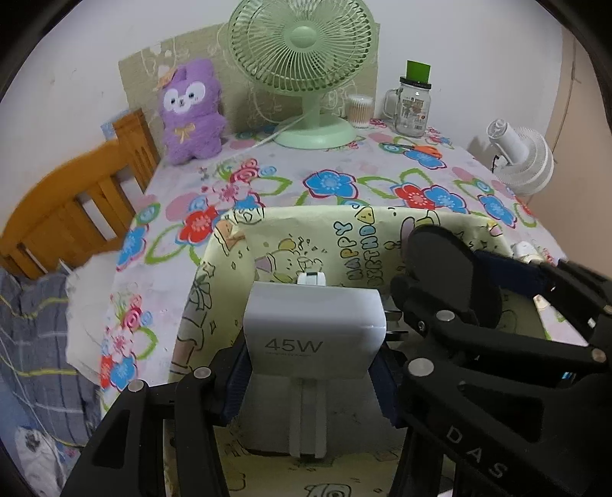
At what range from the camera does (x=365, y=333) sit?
0.278ft

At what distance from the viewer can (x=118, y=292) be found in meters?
0.217

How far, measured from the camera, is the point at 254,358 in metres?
0.096

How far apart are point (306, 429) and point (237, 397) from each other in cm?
5.2

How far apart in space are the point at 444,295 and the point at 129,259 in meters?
0.339

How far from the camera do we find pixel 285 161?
1.199 ft

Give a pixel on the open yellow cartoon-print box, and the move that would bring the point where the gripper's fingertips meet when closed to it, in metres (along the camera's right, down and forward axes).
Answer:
[306,229], offset (-0.001, -0.058, 0.013)

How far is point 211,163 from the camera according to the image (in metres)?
0.381

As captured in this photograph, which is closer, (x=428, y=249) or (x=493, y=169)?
(x=428, y=249)

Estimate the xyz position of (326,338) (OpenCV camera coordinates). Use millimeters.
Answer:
(7, 27, 86)

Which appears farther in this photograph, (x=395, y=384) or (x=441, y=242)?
(x=441, y=242)

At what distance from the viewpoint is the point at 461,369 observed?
4.9 centimetres

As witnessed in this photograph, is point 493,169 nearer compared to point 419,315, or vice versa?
point 419,315

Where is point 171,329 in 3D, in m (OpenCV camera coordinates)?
(-0.132, 0.060, 0.193)

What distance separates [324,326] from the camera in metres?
0.085

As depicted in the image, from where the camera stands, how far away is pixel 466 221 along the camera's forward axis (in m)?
0.134

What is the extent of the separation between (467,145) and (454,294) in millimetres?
894

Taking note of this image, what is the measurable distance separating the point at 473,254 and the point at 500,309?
0.037 meters
